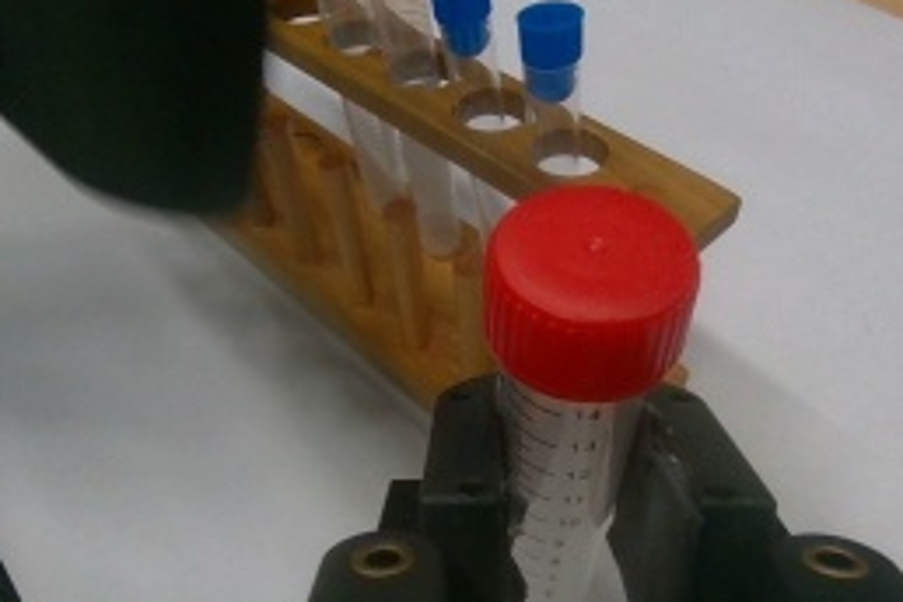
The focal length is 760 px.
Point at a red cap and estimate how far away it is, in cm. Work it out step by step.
Position in the image: (589, 253)
Endpoints: (593, 187), (593, 400)
Size in the image = 400 − 187 = 213 px
Actual size ≈ 1.9 cm
Distance = focal length × actual size ÷ size in the image = 760 × 1.9 ÷ 213 = 6.8 cm
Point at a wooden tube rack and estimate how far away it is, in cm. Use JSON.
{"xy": [358, 292], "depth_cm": 26.7}
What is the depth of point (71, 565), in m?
0.23
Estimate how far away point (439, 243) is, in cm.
28.2
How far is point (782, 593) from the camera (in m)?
0.07
